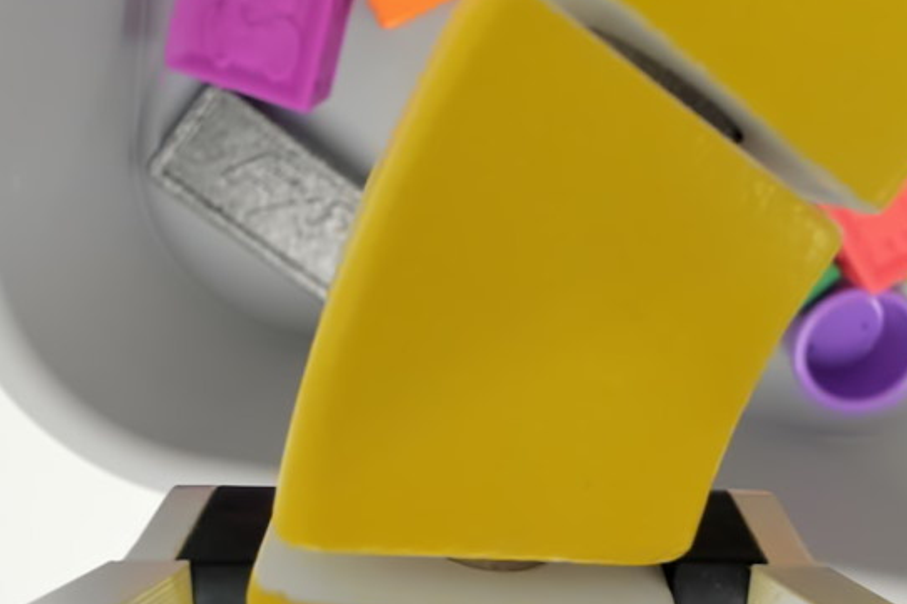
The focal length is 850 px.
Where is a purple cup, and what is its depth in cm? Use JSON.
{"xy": [864, 350], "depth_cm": 40.8}
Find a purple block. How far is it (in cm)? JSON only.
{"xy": [258, 14], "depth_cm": 31.5}
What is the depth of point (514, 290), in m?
0.074
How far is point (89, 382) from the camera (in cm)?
30.6
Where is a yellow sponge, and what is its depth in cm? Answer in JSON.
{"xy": [538, 312], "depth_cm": 7.5}
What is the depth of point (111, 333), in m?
0.324
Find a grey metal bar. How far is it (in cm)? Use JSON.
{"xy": [258, 189], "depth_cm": 35.7}
